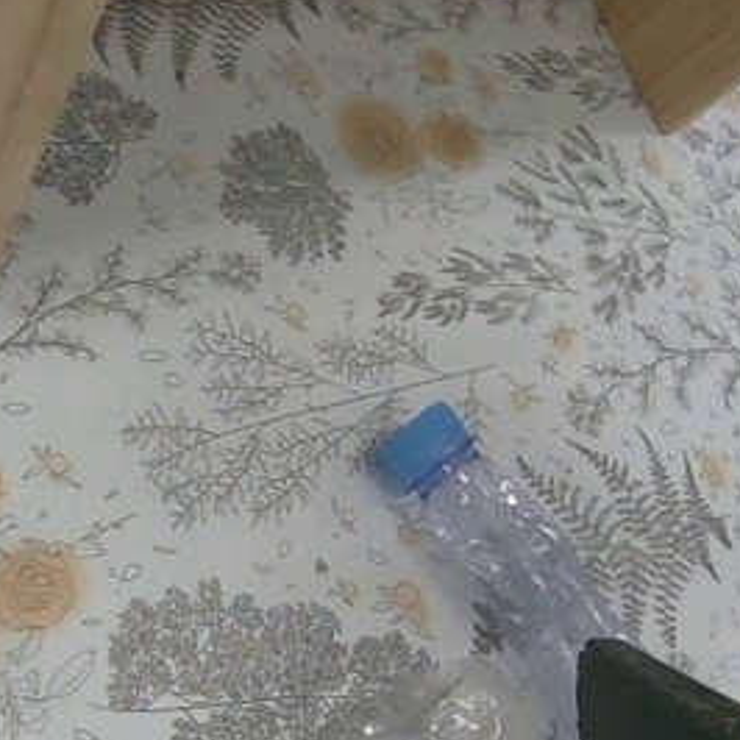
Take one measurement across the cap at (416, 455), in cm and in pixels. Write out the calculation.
True size ≈ 3.8 cm
Edges: (381, 479), (467, 422)
Size in pixels = √((467 - 381)² + (479 - 422)²) = 103 px
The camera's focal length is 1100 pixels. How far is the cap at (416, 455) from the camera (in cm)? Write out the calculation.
Distance = focal length · true size / size in pixels = 1100 · 3.8 / 103 = 40.6 cm
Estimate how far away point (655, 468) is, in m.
0.485
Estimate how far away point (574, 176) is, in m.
0.514
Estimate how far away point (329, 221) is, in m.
0.446
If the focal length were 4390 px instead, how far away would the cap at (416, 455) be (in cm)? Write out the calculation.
Distance = focal length · true size / size in pixels = 4390 · 3.8 / 103 = 162.0 cm
